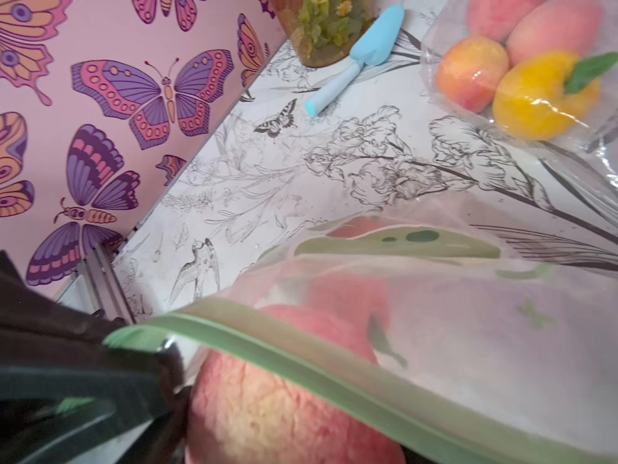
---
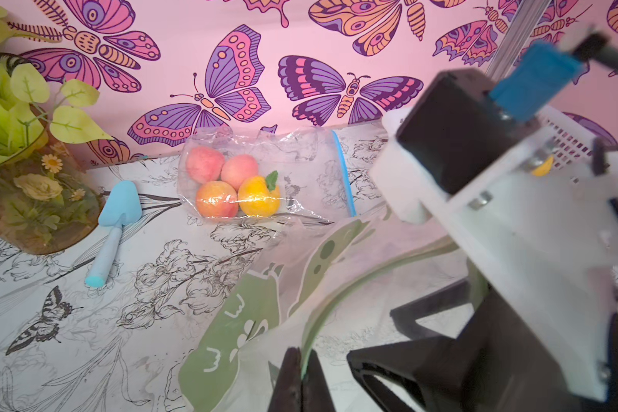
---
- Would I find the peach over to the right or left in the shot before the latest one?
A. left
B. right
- B.
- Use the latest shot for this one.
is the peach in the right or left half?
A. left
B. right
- A.
